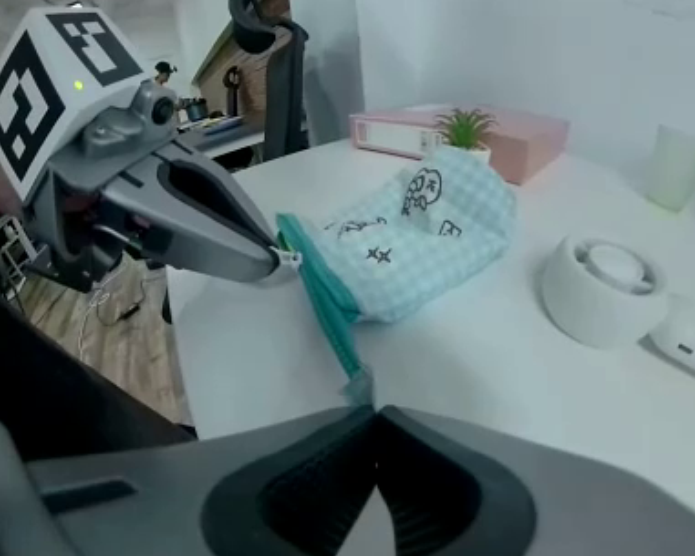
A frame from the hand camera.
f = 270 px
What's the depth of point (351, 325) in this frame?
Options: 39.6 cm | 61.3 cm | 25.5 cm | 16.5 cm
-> 16.5 cm
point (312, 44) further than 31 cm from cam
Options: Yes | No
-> Yes
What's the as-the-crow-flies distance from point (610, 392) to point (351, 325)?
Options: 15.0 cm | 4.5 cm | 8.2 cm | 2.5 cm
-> 15.0 cm
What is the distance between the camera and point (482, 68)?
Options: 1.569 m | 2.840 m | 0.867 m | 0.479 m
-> 0.479 m
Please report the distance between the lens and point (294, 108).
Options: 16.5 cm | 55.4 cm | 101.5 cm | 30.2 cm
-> 55.4 cm
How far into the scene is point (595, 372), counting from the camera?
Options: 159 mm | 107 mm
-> 107 mm
